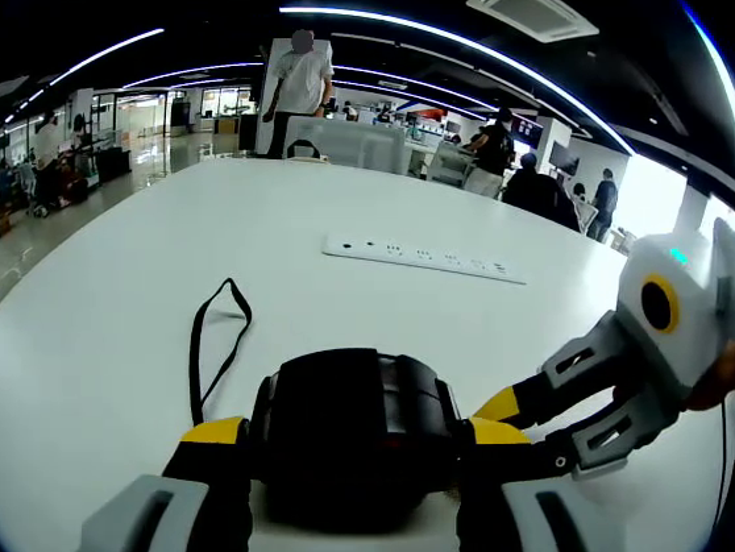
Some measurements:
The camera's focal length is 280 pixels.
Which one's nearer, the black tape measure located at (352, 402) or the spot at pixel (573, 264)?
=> black tape measure located at (352, 402)
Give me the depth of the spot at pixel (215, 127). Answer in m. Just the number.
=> 4.453
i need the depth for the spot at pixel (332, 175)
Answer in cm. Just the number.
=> 69.4
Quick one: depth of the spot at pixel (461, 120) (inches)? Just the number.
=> 216.2
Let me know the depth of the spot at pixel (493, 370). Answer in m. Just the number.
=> 0.209
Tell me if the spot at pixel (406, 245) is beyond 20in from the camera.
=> nope
